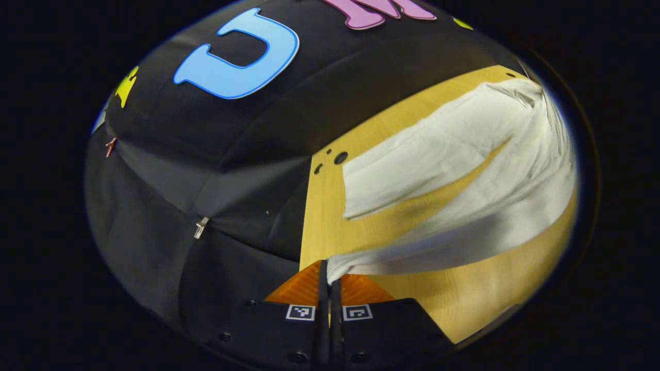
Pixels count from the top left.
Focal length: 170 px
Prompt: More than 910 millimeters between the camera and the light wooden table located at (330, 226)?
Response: No.

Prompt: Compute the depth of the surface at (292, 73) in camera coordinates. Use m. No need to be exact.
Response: Approximately 0.32 meters.

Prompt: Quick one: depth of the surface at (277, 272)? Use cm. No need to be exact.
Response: It's roughly 64 centimeters from the lens.

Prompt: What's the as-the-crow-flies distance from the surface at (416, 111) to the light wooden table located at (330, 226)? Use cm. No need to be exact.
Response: The distance is about 47 centimeters.

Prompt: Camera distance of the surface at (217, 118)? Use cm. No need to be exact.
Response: Approximately 38 centimeters.

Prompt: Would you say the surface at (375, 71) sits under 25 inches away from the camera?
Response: Yes.

